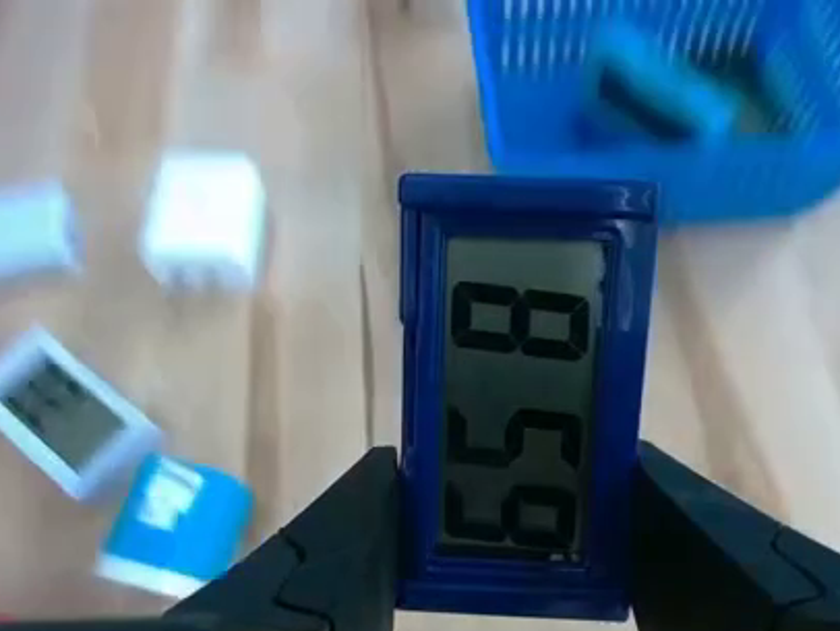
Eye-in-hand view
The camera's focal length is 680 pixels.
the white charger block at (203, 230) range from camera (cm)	25.4
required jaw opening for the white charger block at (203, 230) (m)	0.044
